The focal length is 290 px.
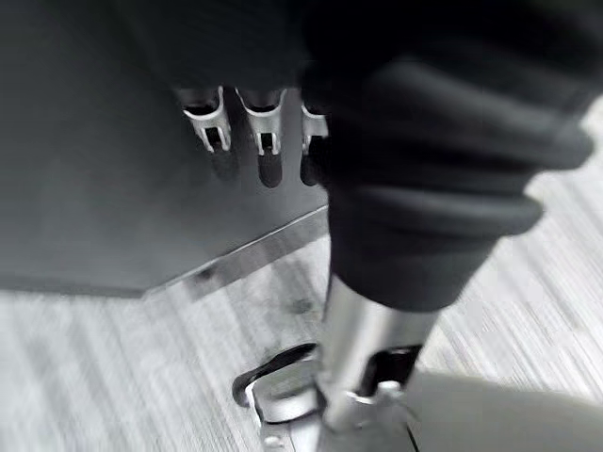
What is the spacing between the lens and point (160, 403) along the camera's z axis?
600 millimetres

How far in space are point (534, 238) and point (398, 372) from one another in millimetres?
718

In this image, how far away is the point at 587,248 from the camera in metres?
0.681

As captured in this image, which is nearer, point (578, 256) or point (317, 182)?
point (317, 182)

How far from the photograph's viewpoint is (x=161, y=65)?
6.5 cm

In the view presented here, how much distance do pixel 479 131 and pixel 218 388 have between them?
67.4 centimetres

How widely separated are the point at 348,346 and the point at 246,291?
52.9 centimetres

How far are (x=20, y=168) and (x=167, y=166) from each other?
6.0 cm

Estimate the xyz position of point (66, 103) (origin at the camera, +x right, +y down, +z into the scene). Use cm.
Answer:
(-8.6, -5.0, 10.6)

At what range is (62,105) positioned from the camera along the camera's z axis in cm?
10.6

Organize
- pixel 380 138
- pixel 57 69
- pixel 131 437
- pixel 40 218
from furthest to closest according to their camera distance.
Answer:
1. pixel 131 437
2. pixel 40 218
3. pixel 57 69
4. pixel 380 138

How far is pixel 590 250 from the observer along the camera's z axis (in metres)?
0.680

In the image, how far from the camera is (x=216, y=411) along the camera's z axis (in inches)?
23.46

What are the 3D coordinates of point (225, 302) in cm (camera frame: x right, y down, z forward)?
(-17.5, 13.2, 64.2)

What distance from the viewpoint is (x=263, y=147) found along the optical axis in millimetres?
154

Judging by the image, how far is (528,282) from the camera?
25.66 inches

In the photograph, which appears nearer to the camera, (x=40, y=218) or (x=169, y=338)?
(x=40, y=218)

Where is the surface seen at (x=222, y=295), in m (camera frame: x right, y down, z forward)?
(-0.182, 0.116, 0.646)

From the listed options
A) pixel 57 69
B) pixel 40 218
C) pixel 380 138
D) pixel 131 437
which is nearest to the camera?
pixel 380 138

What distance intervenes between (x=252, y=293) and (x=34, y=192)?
52.6cm

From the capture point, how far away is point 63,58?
92mm

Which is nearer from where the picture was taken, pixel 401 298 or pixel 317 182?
pixel 401 298

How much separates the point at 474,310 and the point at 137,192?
67.0 cm
